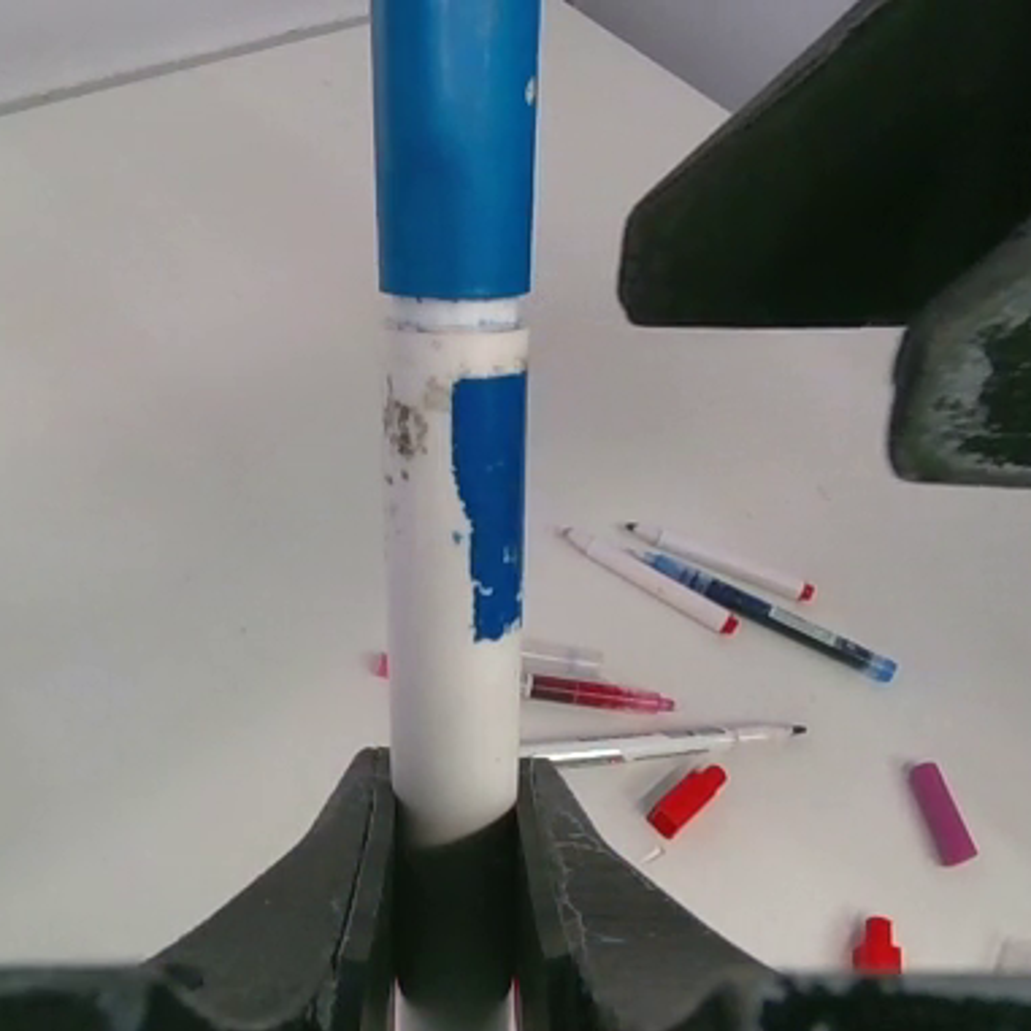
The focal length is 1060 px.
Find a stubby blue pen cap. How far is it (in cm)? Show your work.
Pixel: (455, 60)
Opposite edges: (377, 150), (534, 150)
Span in the image = 534 - 377 = 157 px
Real span ~ 1.4 cm
Distance from the camera = focal length * real span / span in the image = 1060 * 1.4 / 157 = 9.5 cm
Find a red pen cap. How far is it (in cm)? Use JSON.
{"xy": [696, 786], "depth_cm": 39.3}
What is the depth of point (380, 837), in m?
0.111
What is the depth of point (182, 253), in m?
0.528
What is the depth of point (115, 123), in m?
0.582
